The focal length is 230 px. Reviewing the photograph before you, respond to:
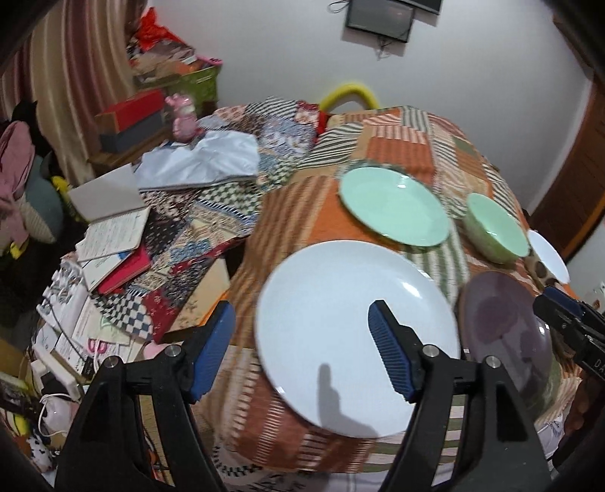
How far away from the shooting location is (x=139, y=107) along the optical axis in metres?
0.611

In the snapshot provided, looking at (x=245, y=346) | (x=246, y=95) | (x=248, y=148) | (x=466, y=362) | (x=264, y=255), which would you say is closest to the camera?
(x=466, y=362)

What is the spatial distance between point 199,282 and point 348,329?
0.857 ft

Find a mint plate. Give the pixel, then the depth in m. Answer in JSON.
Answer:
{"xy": [393, 206], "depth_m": 0.337}

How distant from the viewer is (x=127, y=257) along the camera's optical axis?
1.327ft

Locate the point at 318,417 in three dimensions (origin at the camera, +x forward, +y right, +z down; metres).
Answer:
(0.127, 0.011, 0.119)

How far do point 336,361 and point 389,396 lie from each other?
56 millimetres

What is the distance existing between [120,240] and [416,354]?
57.2 centimetres

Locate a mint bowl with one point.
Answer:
(495, 233)

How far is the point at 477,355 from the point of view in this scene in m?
0.161

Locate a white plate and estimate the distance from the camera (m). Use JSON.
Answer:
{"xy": [352, 333], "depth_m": 0.193}

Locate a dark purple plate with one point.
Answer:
[507,333]

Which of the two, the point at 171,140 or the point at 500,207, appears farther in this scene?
the point at 171,140

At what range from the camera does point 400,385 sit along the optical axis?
0.223ft

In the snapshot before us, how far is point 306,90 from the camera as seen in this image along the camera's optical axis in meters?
1.370

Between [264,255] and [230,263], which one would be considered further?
[230,263]

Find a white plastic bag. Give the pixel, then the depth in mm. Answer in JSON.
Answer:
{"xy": [204, 163], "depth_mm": 586}

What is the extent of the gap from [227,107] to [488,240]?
1.176m

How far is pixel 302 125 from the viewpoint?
2.998 feet

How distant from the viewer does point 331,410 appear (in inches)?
5.26

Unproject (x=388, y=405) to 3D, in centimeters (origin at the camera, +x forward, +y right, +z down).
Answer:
(14.2, 6.7, 12.8)

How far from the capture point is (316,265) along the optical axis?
22.9 centimetres
